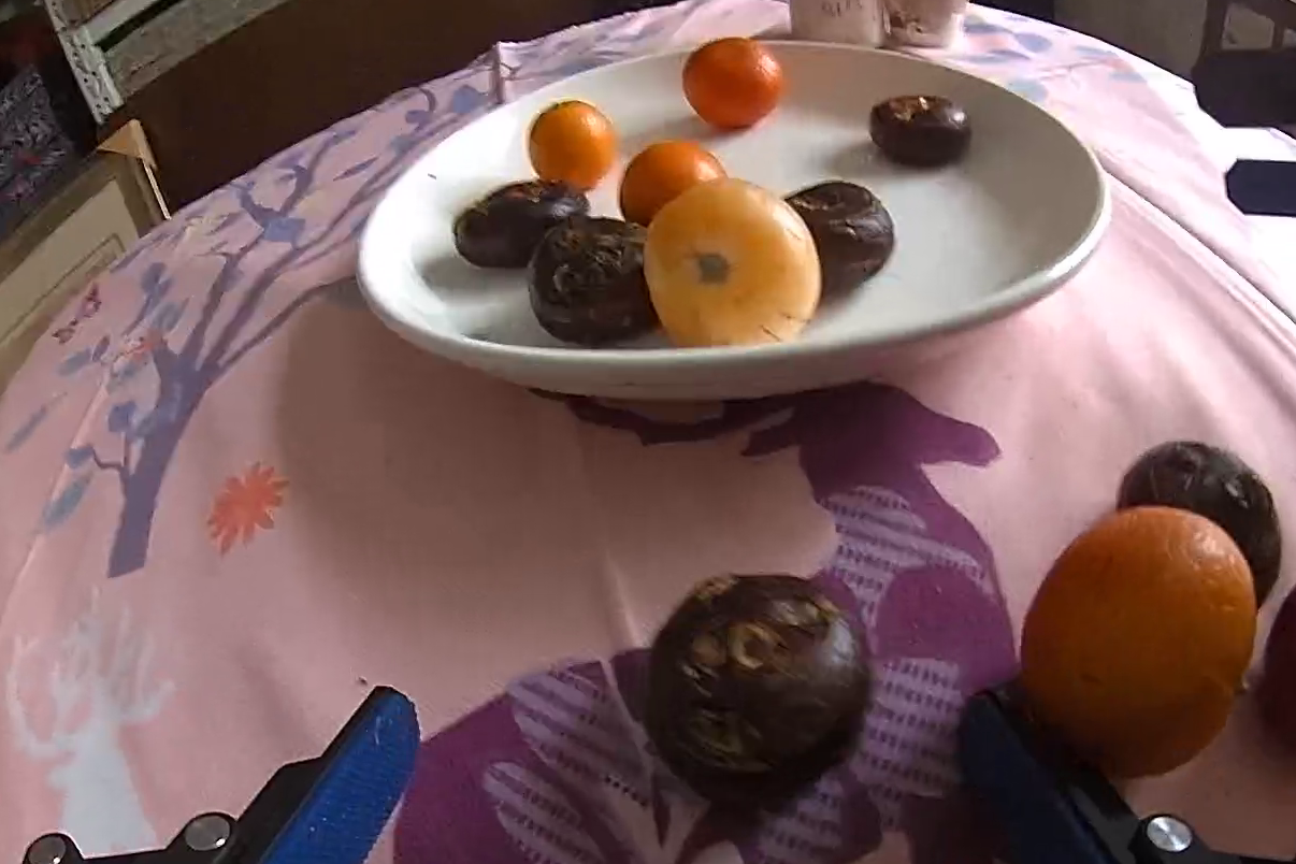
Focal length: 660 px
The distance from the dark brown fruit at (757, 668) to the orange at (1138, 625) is 59 millimetres.
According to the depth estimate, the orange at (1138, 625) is 76 millimetres from the camera.
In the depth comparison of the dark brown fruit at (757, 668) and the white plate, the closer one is the dark brown fruit.
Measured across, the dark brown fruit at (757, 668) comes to 37 millimetres.
